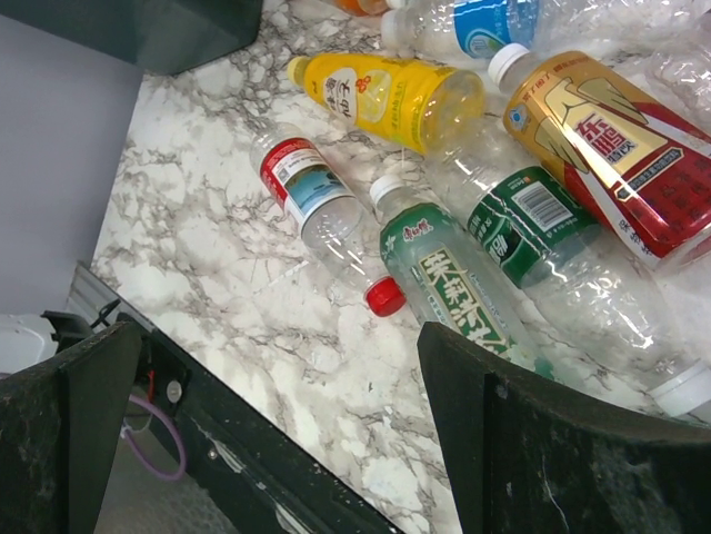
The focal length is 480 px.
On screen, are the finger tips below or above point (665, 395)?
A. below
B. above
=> B
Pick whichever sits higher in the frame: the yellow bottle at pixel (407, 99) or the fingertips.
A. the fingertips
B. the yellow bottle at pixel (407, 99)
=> B
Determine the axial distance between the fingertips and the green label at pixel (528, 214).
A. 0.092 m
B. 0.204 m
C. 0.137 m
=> C
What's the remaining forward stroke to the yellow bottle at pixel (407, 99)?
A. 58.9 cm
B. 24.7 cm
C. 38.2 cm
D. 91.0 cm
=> B
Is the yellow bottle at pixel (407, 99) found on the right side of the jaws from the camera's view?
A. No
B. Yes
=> B
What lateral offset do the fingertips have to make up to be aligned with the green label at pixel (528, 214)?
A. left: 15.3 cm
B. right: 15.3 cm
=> B
